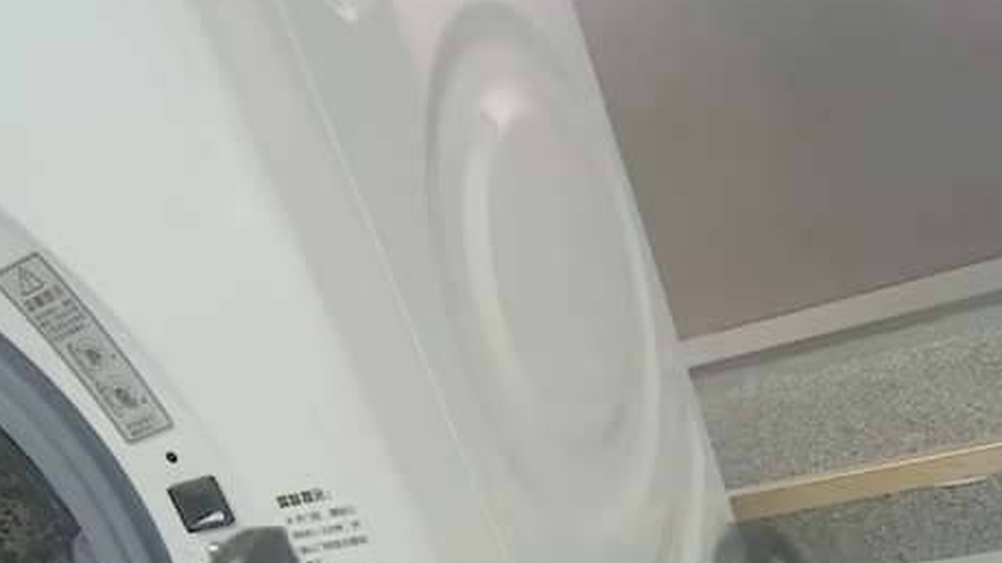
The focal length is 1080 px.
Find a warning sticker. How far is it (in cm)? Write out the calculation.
Position in the image: (25, 280)
Edges: (15, 264), (156, 434)
Apparent size = √((156 - 15)² + (434 - 264)²) = 221 px
Real size ≈ 8.0 cm
Depth = focal length × real size / apparent size = 1080 × 8.0 / 221 = 39.1 cm
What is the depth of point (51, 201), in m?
0.362
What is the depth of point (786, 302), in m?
1.225
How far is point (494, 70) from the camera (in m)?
0.525
